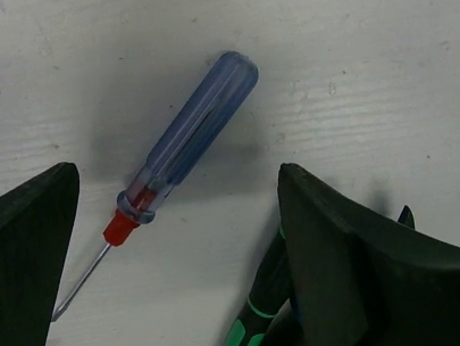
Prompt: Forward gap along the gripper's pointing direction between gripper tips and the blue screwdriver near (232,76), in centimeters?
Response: 2.1

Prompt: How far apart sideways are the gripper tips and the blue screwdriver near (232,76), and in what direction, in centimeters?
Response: 1.8 right

